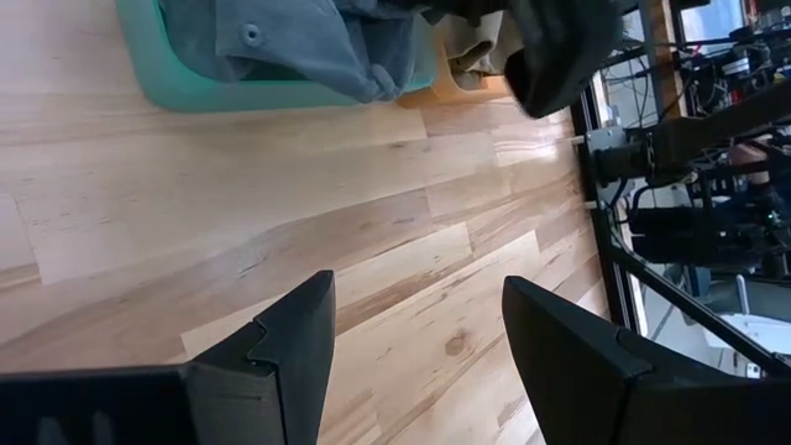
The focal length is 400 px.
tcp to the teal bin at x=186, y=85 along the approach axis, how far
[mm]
The approach-axis offset between the TCP and the teal bin at x=186, y=85 is 98 millimetres.
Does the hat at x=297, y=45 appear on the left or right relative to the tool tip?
With the gripper as reference, the hat at x=297, y=45 sits to the left.
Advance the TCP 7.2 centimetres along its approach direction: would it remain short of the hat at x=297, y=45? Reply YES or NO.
YES
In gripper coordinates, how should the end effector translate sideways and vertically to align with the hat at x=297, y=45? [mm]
To center the hat at x=297, y=45 on the tool axis, the gripper moves 56 millimetres left and 71 millimetres up.
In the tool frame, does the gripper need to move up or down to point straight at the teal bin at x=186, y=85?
For pointing at the teal bin at x=186, y=85, the required vertical shift in the tool frame is up.
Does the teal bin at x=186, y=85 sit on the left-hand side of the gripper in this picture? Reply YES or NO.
YES
